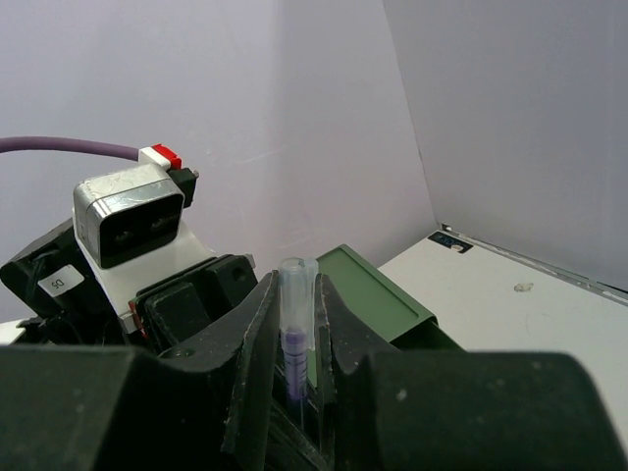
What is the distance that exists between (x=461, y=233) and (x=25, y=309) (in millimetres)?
844

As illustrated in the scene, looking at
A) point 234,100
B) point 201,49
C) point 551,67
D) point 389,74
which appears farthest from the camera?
point 389,74

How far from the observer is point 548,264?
693mm

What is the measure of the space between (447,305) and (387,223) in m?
0.26

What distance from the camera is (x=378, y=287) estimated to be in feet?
1.45

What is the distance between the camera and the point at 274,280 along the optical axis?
135 mm

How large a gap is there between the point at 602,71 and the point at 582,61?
2.8cm

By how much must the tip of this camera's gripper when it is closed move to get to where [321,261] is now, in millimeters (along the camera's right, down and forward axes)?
(16, 11, 380)

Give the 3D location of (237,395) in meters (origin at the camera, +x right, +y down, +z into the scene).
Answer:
(-0.013, 0.026, 0.063)

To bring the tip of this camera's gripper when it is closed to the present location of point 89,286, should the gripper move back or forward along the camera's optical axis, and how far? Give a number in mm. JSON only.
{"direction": "forward", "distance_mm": 83}

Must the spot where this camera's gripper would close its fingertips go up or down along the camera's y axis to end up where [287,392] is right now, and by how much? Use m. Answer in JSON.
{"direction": "down", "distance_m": 0.050}

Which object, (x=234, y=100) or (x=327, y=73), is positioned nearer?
(x=234, y=100)

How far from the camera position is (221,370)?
0.190 ft

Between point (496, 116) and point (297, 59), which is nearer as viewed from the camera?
point (496, 116)

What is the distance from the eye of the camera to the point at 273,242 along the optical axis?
0.77 metres

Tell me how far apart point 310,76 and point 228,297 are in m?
0.60

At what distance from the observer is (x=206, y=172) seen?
0.68 m

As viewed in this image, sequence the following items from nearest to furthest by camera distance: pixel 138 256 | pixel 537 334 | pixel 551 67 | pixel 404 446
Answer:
pixel 404 446 → pixel 138 256 → pixel 551 67 → pixel 537 334

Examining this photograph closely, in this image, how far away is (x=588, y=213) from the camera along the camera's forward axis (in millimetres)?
586

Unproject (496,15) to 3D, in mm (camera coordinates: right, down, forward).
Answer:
(264, -328, 551)

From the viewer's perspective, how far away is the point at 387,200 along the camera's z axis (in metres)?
0.86

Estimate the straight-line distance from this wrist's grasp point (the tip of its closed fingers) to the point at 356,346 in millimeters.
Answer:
71

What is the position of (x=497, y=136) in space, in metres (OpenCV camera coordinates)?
(0.316, -0.179, 0.656)

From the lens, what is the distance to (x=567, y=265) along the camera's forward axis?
0.67 meters

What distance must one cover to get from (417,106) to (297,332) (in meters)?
0.74

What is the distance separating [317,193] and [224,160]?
0.20 meters

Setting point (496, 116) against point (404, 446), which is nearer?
point (404, 446)
